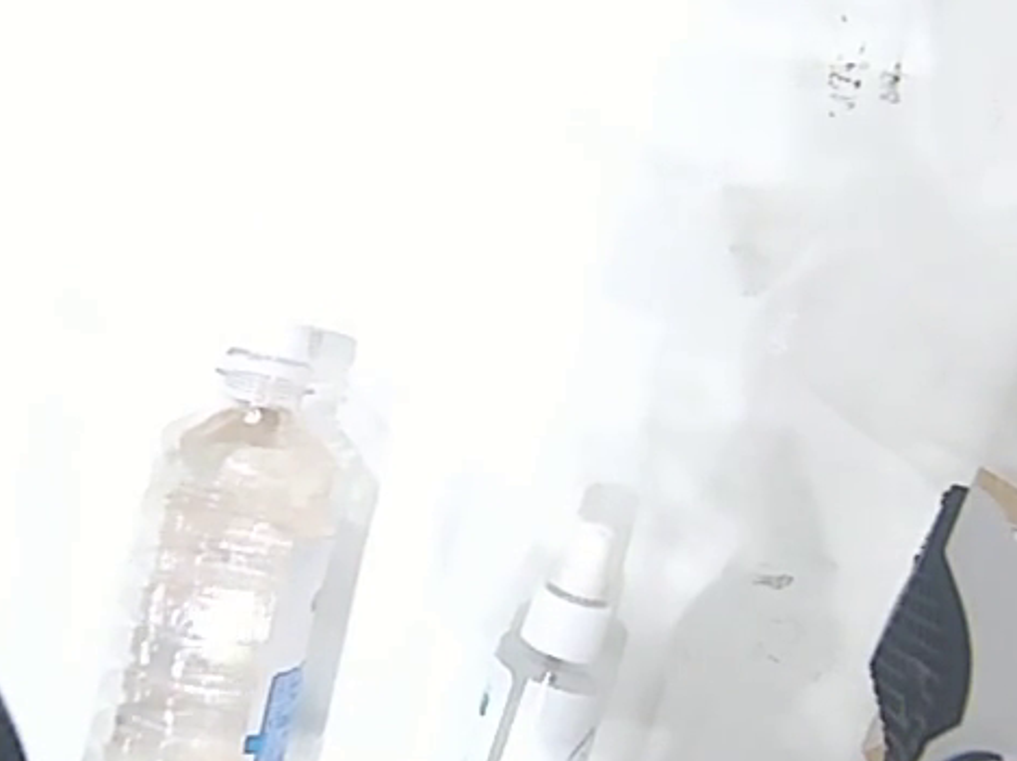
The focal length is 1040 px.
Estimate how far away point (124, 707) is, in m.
0.381
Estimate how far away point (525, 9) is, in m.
0.339
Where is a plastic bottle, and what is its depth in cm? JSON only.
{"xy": [187, 751], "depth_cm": 33.1}
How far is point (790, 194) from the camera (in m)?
0.338
